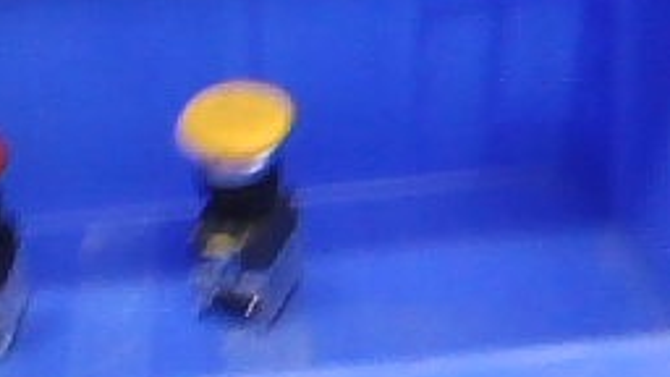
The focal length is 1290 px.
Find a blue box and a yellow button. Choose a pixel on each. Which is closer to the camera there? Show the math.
Blue box: at (652, 362), depth ≈ 18.2 cm
Yellow button: at (234, 121), depth ≈ 42.8 cm
Compare the depths: 18.2 < 42.8
Closer: blue box
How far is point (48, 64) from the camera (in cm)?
48.7
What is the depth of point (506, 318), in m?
0.451
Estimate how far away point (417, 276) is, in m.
0.475
